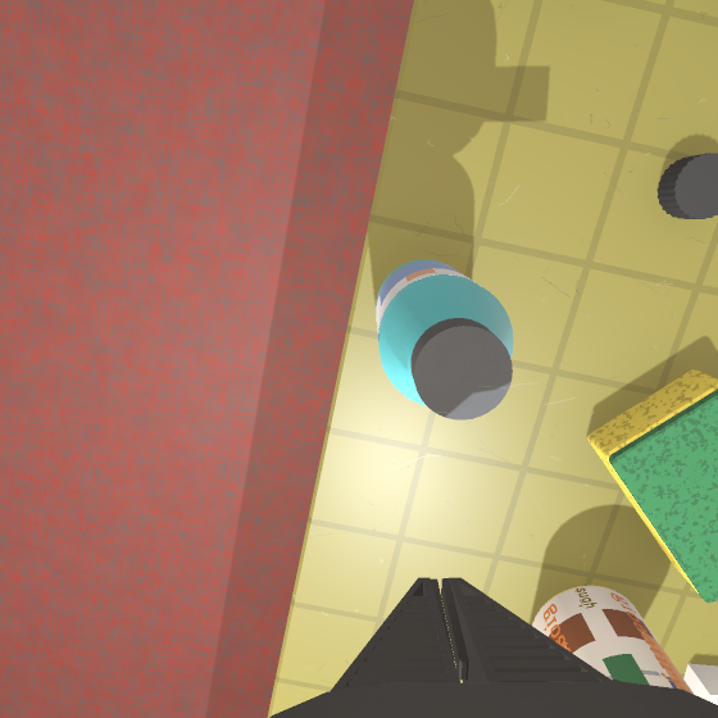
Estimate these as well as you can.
Query: Am I to the right of the cap, meaning I should slide left?
A. No
B. Yes
Result: A
Query: Is the gripper going to be short of the cap even after moving 30 cm in the direction it points?
A. Yes
B. No
Result: B
Query: Along the gripper's axis, how far is the cube at 703,681 ahead of the jaws?
A. 15 cm
B. 9 cm
C. 5 cm
D. 27 cm
Result: A
Query: how far is the hand from the sponge at 672,472 at the finger tips
A. 29 cm
B. 19 cm
C. 13 cm
D. 8 cm
Result: B
Query: the can less than 10 cm from the end effector fingertips
A. No
B. Yes
Result: A
